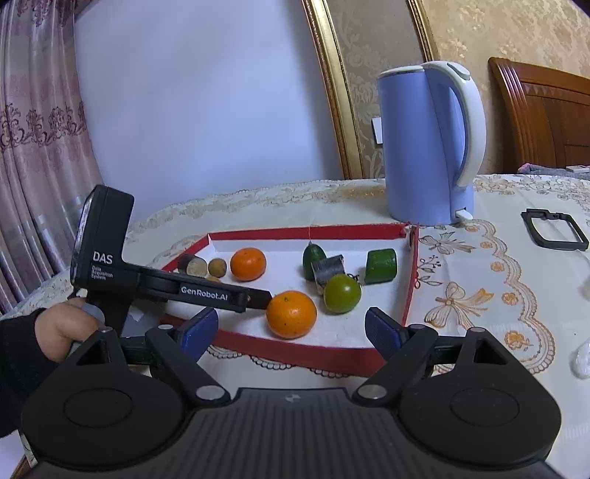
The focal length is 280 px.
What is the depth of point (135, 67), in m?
0.948
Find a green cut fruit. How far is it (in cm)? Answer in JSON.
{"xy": [382, 261], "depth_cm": 26.4}
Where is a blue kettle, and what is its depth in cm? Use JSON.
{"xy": [433, 118], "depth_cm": 30.5}
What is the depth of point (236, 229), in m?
0.533
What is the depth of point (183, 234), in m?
0.592
